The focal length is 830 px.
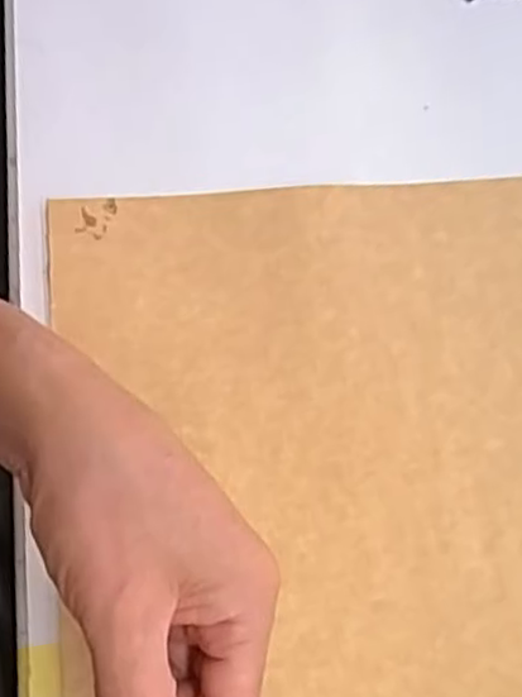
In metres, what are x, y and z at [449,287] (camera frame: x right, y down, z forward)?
(0.086, -0.027, 0.373)

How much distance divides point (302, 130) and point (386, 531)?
0.213 metres

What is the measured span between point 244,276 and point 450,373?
4.00 inches

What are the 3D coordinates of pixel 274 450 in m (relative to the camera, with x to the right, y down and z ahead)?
(0.006, 0.044, 0.352)

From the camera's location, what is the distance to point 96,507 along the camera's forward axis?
0.757 feet

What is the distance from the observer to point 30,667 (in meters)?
0.320

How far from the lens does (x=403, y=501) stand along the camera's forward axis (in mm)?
345

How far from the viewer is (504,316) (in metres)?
0.370

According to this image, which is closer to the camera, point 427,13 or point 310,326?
point 310,326

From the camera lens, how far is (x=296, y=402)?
0.357 metres

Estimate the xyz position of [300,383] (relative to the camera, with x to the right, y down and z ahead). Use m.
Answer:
(0.017, 0.016, 0.359)

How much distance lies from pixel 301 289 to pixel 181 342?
0.192 ft

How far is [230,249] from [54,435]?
157mm

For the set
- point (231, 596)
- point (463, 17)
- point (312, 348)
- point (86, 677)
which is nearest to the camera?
point (231, 596)

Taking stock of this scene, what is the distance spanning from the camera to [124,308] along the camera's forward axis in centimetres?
36.8

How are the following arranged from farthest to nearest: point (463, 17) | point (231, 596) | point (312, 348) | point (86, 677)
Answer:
point (463, 17) > point (312, 348) > point (86, 677) > point (231, 596)

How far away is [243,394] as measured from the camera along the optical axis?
1.181 ft

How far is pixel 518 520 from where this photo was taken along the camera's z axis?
0.342 m

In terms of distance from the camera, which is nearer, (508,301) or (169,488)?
(169,488)

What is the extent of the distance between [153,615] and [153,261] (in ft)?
0.605

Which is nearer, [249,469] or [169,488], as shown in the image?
[169,488]

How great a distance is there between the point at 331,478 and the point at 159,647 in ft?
0.445

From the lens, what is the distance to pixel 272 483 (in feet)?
1.142
